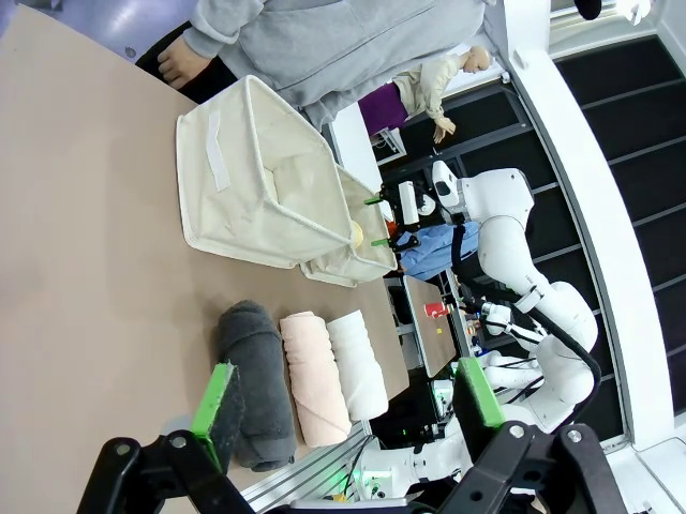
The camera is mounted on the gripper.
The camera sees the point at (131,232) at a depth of 0.4 m.
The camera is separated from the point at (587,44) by 3.2 m.
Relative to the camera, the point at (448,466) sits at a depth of 0.9 m.
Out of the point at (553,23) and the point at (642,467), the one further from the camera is the point at (553,23).
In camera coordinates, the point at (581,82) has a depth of 3.4 m.
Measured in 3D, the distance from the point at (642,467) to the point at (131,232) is 4.2 m.
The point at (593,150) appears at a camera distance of 3.3 m.
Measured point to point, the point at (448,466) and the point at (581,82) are 4.2 m apart.
